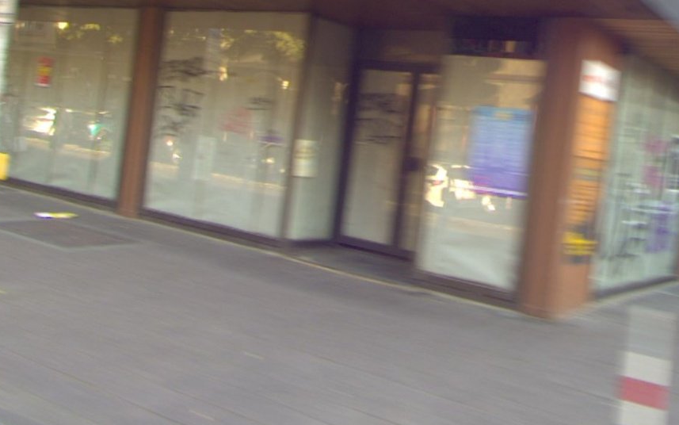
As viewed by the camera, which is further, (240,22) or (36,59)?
(36,59)

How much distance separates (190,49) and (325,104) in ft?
6.79

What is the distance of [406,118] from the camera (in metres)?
9.38

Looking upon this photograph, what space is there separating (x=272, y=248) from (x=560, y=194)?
12.0ft

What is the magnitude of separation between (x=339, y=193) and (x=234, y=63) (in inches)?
79.8

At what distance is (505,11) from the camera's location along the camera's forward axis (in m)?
7.25

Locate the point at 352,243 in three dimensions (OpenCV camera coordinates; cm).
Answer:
(18, 37, 986)

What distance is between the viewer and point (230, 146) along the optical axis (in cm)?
990

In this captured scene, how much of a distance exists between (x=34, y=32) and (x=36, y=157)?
1.86m

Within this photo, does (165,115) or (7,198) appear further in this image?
(7,198)

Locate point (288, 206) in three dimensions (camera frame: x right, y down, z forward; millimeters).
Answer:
(-579, -72, 9204)

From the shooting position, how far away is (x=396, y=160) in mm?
9581

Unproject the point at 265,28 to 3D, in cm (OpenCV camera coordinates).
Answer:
(-89, -215, 955)

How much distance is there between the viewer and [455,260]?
792cm

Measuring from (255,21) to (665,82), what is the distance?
5.13m

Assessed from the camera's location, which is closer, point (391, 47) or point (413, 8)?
point (413, 8)

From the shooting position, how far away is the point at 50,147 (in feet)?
39.9

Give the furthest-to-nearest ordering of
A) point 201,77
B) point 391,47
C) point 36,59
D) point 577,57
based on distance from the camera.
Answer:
point 36,59
point 201,77
point 391,47
point 577,57

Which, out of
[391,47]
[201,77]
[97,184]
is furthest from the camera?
[97,184]

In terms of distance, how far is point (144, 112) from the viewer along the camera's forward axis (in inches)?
424

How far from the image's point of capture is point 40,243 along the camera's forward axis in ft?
28.7

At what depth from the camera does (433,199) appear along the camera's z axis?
8073 millimetres

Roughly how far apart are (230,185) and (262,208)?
62 centimetres
